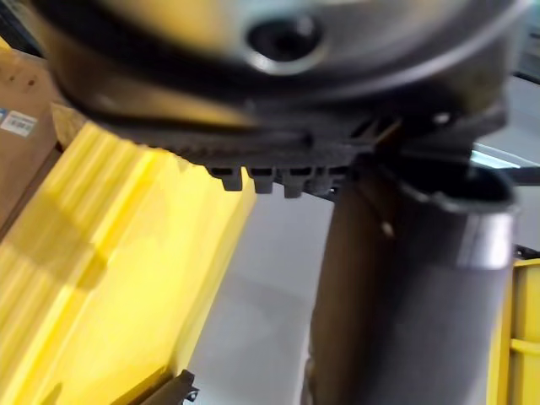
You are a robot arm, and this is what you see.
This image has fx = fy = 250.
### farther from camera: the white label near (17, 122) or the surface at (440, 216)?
The white label near (17, 122).

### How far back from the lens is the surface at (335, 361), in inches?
Around 2.6 inches.

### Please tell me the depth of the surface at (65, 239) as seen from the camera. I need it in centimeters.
Around 13.5 centimeters.

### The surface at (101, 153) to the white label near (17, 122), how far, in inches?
Around 12.7 inches.

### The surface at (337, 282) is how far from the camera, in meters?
Around 0.069 meters.

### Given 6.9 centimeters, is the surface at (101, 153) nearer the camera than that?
No.

